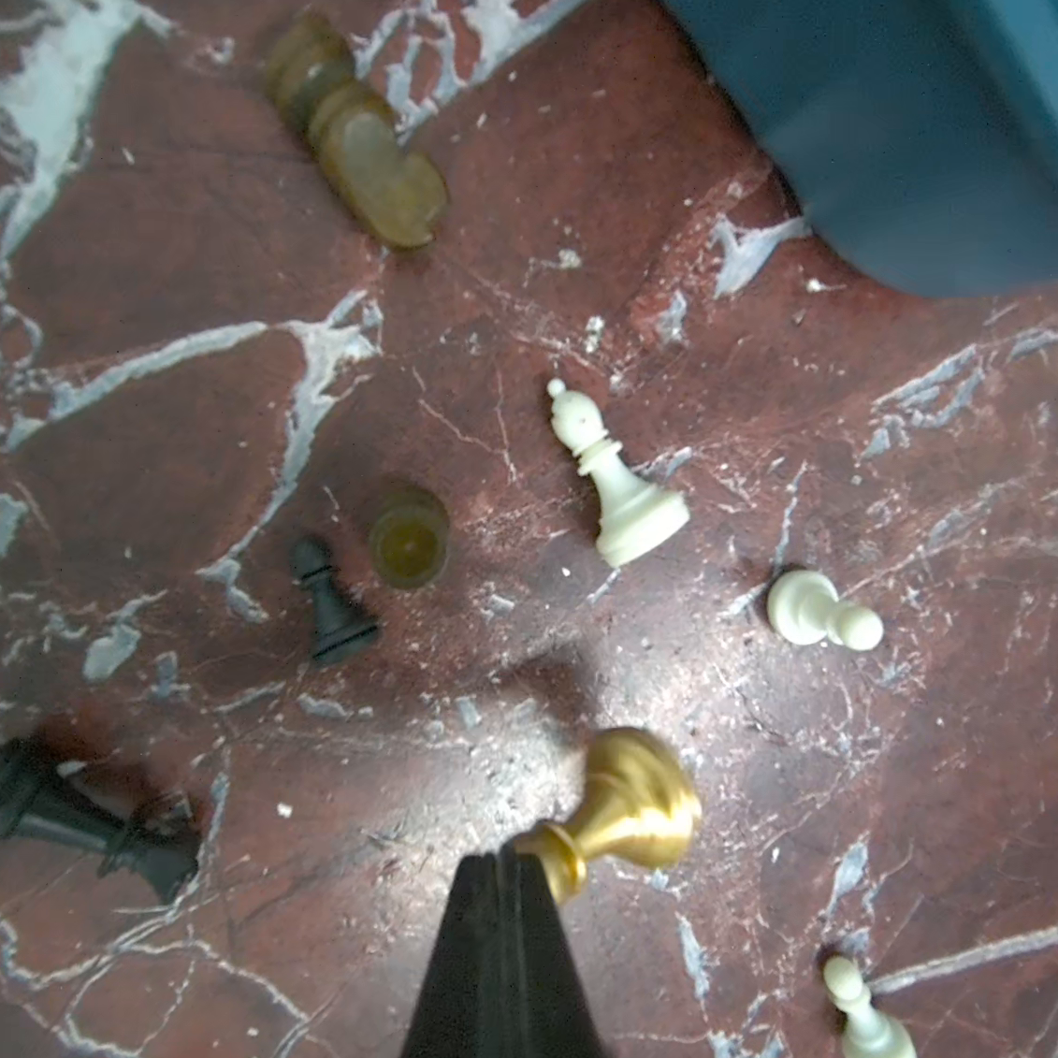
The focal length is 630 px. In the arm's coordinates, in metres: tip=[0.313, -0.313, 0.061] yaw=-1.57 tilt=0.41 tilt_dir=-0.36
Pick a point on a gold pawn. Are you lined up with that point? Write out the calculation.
Gold pawn: at (639, 812)
Going straight down, the gripper lands at: (466, 744)
Error right in the image ≈ 0.027 m
Error up in the image ≈ 0.001 m
Image right, in the arm's axes = (cos(yaw), sin(yaw)) = (cos(-1.57), sin(-1.57)) = (0.001, -1.000)
Image up, in the arm's axes = (-sin(yaw), cos(yaw)) = (1.000, 0.001)
Move = error right · image right + error up · image up = 0.027 · (0.001, -1.000) + 0.001 · (1.000, 0.001) = (0.001, -0.027) m
Target = tip + move = (0.313, -0.313) + (0.001, -0.027) = (0.314, -0.340) m
Length of the move = √(0.001² + (-0.027)²) = 0.027 m
Lined up (within 0.02 m)? 0.027 ≥ 0.02, so no
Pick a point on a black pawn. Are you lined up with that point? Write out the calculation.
Black pawn: at (345, 629)
Going straight down, the gripper lands at: (466, 744)
Error right in the image ≈ -0.025 m
Error up in the image ≈ 0.029 m
Image right, in the arm's axes = (cos(yaw), sin(yaw)) = (cos(-1.57), sin(-1.57)) = (0.001, -1.000)
Image up, in the arm's axes = (-sin(yaw), cos(yaw)) = (1.000, 0.001)
Move = error right · image right + error up · image up = -0.025 · (0.001, -1.000) + 0.029 · (1.000, 0.001) = (0.029, 0.025) m
Target = tip + move = (0.313, -0.313) + (0.029, 0.025) = (0.342, -0.288) m
Length of the move = √(0.029² + 0.025²) = 0.038 m
Lined up (within 0.02 m)? 0.038 ≥ 0.02, so no
